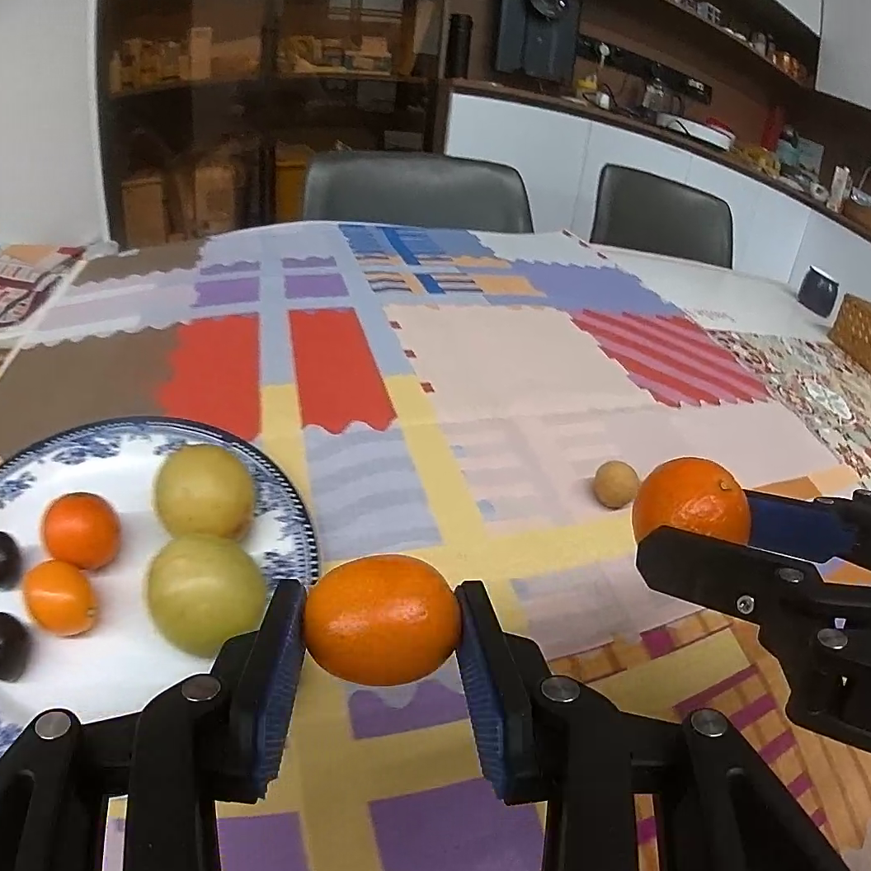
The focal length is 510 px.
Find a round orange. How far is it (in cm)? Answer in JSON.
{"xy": [383, 618], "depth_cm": 9.6}
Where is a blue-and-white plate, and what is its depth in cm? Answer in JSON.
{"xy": [103, 674], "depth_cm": 17.6}
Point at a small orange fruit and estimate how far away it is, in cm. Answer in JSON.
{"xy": [80, 524], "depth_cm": 19.7}
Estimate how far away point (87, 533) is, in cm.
19.7
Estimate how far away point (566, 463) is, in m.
0.302
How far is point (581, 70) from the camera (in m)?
1.207
